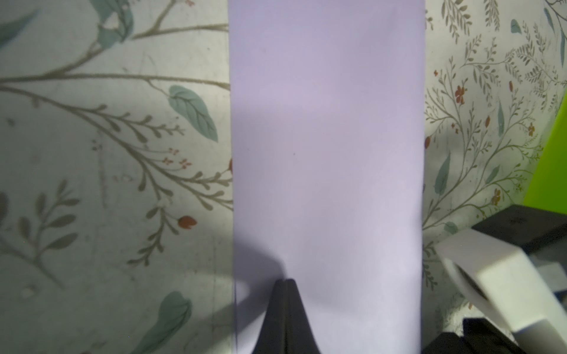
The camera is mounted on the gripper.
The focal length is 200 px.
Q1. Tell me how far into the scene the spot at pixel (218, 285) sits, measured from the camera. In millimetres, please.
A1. 86

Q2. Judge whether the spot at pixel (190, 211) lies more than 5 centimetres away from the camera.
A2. Yes

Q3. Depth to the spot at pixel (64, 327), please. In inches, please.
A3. 2.6

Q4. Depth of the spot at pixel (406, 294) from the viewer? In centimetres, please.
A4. 13.6

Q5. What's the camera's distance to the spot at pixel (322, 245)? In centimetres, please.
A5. 10.4

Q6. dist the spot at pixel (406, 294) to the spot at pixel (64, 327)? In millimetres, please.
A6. 175

